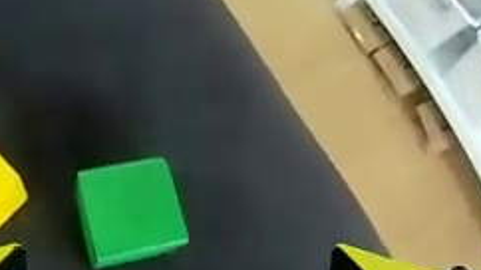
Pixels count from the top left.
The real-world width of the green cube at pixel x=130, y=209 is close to 3.0 cm.
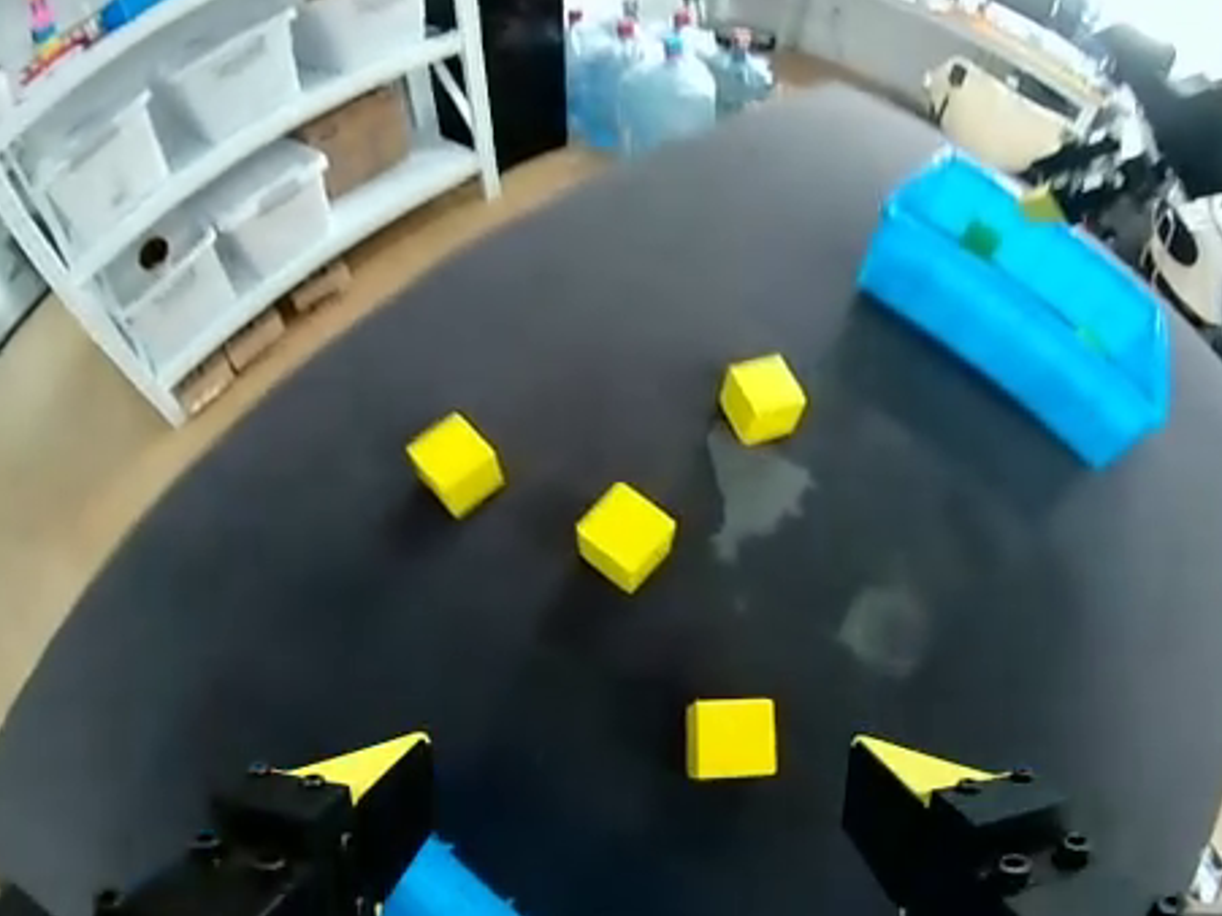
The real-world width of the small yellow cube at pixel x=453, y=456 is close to 3.2 cm.
